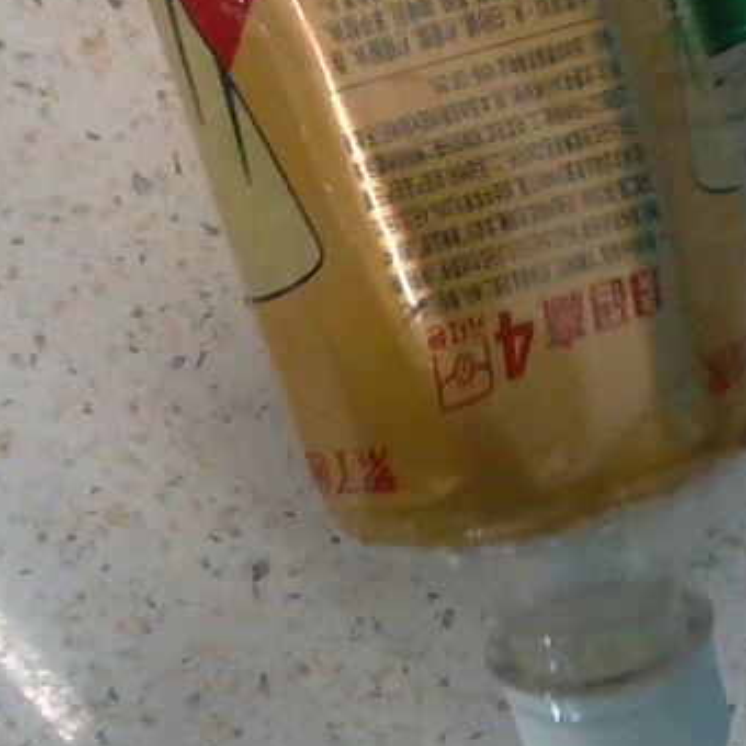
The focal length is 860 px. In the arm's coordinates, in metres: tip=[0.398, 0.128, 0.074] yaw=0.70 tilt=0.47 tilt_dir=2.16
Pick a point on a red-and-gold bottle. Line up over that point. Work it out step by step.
Red-and-gold bottle: at (442, 178)
Spot straight below the gripper: (387, 571)
Offset right in the picture ≈ 0.005 m
Offset up in the picture ≈ 0.044 m
Picture right, in the arm's axes = (cos(yaw), sin(yaw)) = (cos(0.70), sin(0.70)) = (0.765, 0.644)
Picture up, in the arm's axes = (-sin(yaw), cos(yaw)) = (-0.644, 0.765)
Move = offset right × picture right + offset up × picture up = 0.005 × (0.765, 0.644) + 0.044 × (-0.644, 0.765) = (-0.025, 0.037) m
Target = tip + move = (0.398, 0.128) + (-0.025, 0.037) = (0.373, 0.165) m
Length of the move = √((-0.025)² + 0.037²) = 0.045 m
Lined up before the move (within 0.02 m)? 0.045 ≥ 0.02, so no
